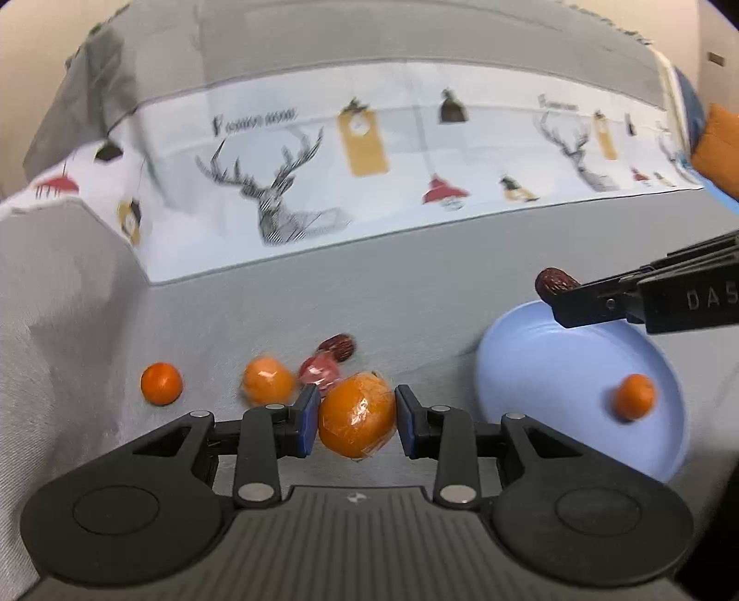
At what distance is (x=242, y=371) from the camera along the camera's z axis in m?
0.278

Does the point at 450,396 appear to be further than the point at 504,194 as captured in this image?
No

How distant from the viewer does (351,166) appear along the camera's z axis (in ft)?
1.594

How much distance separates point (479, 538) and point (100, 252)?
35.4 cm

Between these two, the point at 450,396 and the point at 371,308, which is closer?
the point at 450,396

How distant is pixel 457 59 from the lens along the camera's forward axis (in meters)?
0.481

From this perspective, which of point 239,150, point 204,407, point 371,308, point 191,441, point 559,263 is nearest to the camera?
point 191,441

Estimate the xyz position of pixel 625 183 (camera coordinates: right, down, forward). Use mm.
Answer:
(622, -297, 591)

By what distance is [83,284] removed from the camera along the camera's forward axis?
0.215m

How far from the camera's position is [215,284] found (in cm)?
37.0

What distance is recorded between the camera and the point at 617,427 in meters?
0.205

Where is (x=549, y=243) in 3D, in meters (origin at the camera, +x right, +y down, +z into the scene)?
(0.257, -0.090, 0.411)

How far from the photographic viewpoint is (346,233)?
43.7 centimetres

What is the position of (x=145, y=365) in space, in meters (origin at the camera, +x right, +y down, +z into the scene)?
(-0.203, 0.053, 0.275)

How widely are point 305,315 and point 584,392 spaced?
263 mm

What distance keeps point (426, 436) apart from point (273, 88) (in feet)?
1.720

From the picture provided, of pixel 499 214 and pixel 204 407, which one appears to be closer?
pixel 204 407

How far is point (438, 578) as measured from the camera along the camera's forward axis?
0.129ft

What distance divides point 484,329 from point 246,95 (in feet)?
1.507

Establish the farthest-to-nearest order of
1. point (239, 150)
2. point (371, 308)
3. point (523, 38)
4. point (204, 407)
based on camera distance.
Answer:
point (523, 38), point (239, 150), point (371, 308), point (204, 407)

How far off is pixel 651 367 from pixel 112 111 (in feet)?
2.535

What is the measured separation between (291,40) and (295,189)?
0.253 meters

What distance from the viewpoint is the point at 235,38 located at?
37.8 cm
